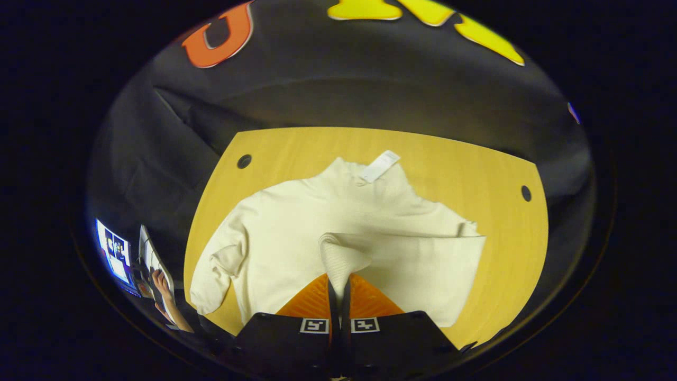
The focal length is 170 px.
<question>I'd like the distance from the camera to the spot at pixel (475,138).</question>
<answer>0.348 metres.</answer>
<question>Checking: how far is the spot at pixel (406,208) from my camera right now?</question>
<answer>0.334 metres.</answer>
<question>Please report the distance between the lens and the cream sweater at (296,227).</question>
<answer>0.343 metres.</answer>
<question>Check the photo: how much farther is the wooden table at (296,145) than the spot at pixel (318,227)?</question>
<answer>0.127 metres.</answer>
<question>Depth to the spot at pixel (436,192), please.</question>
<answer>0.346 metres.</answer>
<question>the depth at the spot at pixel (238,118)?</question>
<answer>0.456 metres.</answer>
<question>What's the straight distance from the wooden table at (296,145) over to the spot at pixel (406,208)?</question>
<answer>0.356 metres.</answer>
<question>Who's closer to the camera, the spot at pixel (458,109) or the spot at pixel (346,307)?</question>
<answer>The spot at pixel (346,307).</answer>
